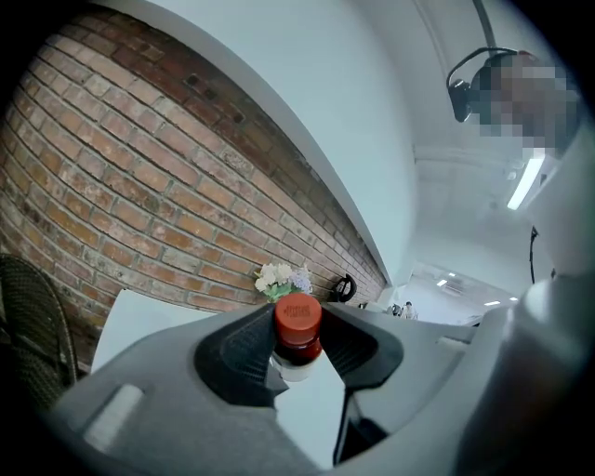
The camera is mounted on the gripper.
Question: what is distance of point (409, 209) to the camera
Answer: 149.5 cm

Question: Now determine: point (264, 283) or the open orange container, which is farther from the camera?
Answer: Can't see any open orange container

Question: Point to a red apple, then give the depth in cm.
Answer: Not in view

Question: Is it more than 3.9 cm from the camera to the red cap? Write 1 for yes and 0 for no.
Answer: 1

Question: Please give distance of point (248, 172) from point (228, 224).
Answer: 18.1 cm

